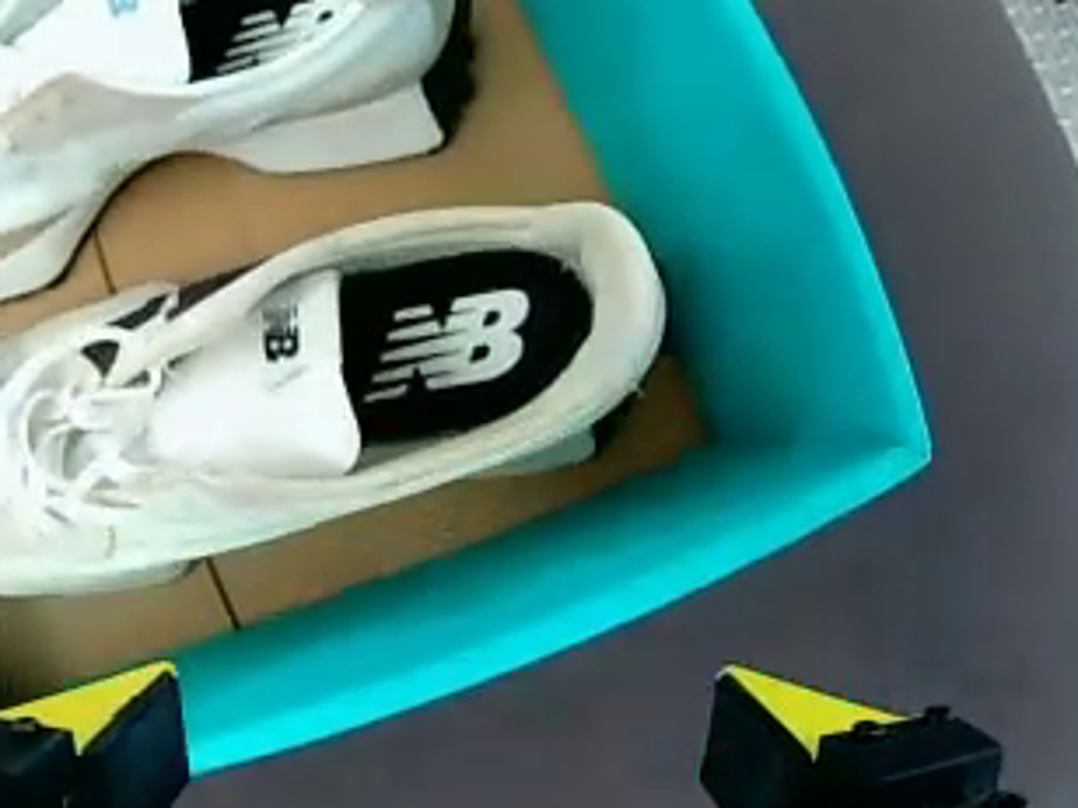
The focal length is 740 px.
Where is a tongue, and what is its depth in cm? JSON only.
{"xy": [253, 407], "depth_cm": 18.3}
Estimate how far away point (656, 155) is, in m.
0.239
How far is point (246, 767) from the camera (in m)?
0.288
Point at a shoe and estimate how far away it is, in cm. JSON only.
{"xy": [162, 428], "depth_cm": 18.7}
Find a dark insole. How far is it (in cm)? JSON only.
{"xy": [456, 337], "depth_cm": 24.6}
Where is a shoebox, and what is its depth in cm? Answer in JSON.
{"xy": [194, 218], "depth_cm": 28.5}
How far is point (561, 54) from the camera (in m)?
0.275
